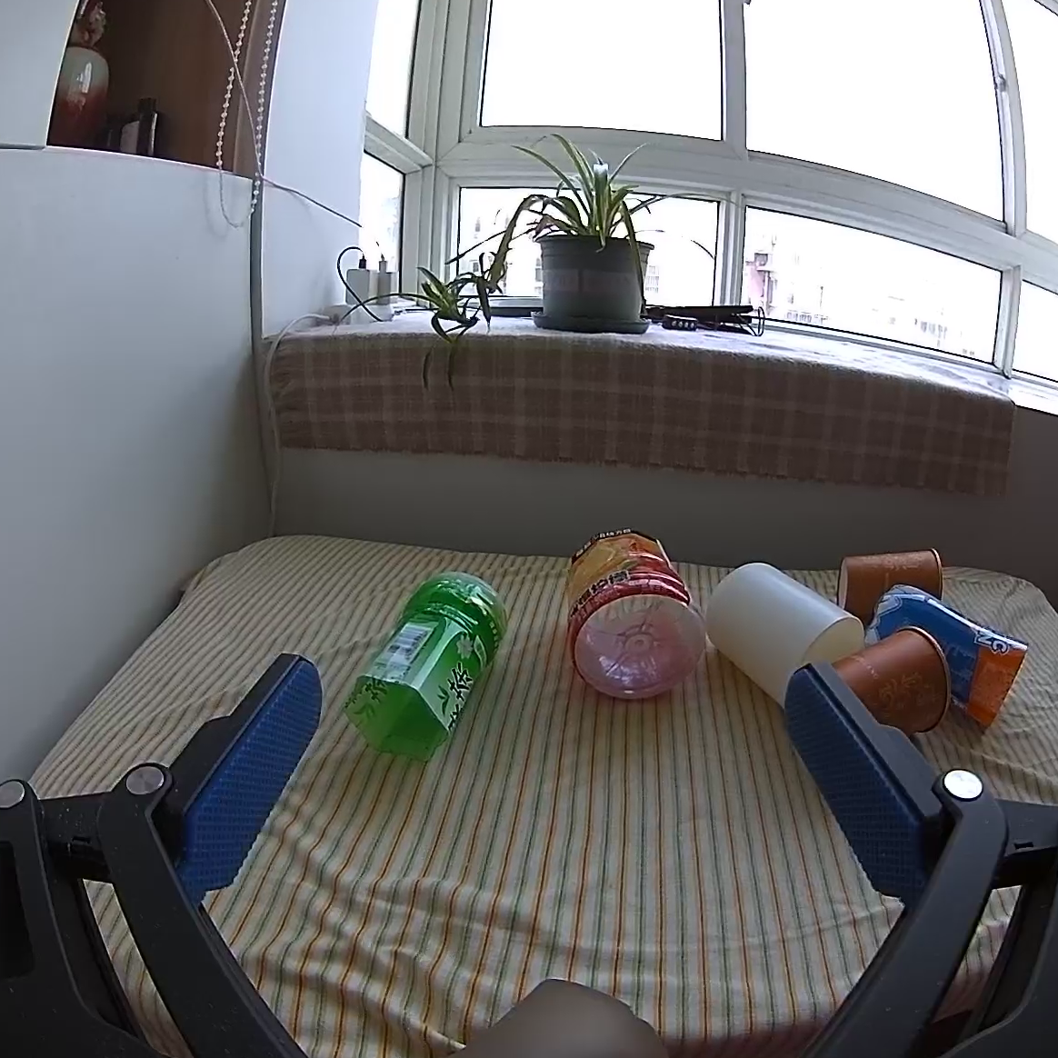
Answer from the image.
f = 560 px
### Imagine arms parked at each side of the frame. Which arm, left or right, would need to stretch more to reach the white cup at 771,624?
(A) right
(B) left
B

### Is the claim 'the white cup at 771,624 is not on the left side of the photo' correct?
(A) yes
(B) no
A

